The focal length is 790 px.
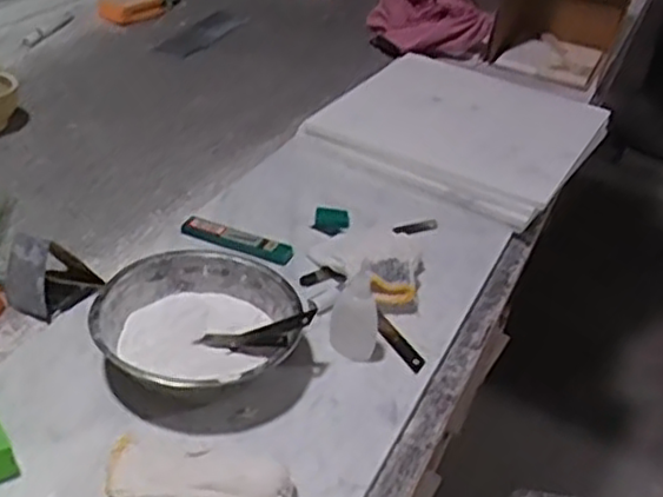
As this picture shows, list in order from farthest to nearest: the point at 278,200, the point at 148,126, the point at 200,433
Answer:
the point at 148,126, the point at 278,200, the point at 200,433

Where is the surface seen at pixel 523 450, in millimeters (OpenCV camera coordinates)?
(385, 405, 1586)

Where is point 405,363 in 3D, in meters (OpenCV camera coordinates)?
(0.064, 0.099, 0.678)

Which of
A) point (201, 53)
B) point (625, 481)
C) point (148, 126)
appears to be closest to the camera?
point (148, 126)

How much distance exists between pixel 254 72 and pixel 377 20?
23.2cm

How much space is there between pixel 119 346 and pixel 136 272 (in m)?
0.062

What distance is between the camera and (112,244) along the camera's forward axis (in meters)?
0.785

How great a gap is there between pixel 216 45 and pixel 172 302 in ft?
2.193

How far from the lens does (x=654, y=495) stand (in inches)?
64.94

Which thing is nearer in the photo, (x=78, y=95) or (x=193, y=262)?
(x=193, y=262)

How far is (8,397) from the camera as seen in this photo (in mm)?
576

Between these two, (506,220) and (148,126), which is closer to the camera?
(506,220)

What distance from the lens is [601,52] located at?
1.334 m

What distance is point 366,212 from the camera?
87.7 centimetres

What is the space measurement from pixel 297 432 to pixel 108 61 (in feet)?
2.476

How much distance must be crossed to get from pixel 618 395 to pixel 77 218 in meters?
1.398

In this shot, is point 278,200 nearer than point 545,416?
Yes

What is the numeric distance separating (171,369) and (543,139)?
55.1 cm

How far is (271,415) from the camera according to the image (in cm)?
61.4

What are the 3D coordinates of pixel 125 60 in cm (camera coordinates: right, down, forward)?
(-30.5, -27.8, 116.2)

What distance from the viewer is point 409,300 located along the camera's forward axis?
72.3cm

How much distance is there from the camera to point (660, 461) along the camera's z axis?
169.5 cm

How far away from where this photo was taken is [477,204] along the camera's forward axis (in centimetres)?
89.4
